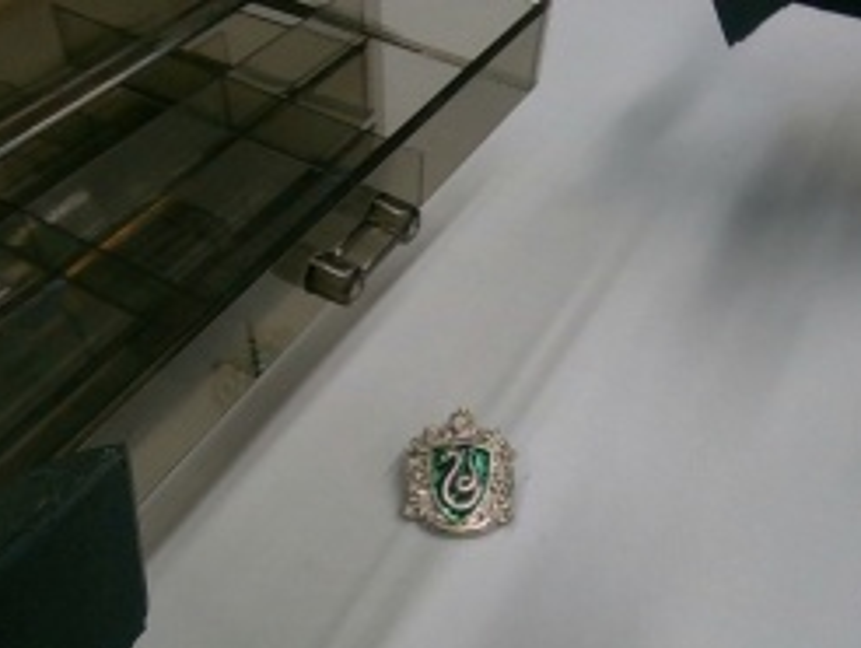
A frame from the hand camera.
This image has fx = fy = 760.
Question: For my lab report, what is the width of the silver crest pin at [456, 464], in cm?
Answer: 3.2

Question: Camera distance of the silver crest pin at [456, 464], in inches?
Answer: 9.1

